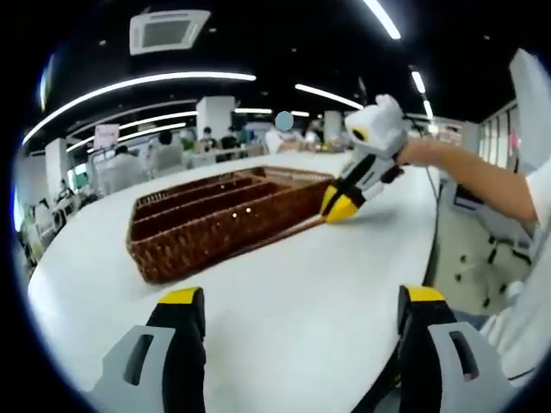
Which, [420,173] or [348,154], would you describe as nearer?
[420,173]

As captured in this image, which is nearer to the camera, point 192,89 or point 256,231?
point 256,231

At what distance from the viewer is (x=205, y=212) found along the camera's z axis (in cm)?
26.0

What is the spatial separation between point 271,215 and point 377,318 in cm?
17.8

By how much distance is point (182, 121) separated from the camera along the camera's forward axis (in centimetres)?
377.6

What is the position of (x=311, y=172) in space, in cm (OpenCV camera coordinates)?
(4.0, -8.5, 38.5)

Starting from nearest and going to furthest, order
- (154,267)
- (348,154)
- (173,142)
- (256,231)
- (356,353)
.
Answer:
(356,353) < (154,267) < (256,231) < (348,154) < (173,142)

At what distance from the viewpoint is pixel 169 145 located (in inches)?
70.17

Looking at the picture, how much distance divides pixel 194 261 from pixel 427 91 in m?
5.067

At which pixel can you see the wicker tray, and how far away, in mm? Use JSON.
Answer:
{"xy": [219, 225], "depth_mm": 191}

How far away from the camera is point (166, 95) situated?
9.465 ft

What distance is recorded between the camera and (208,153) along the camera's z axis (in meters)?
2.553

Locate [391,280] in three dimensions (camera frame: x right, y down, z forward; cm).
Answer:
(9.5, 6.5, 14.9)

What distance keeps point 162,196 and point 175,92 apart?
4650 mm

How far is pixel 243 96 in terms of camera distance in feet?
12.388

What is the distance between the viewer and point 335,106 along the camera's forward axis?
4.282 m

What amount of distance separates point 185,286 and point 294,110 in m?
5.081

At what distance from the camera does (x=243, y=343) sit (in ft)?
0.326
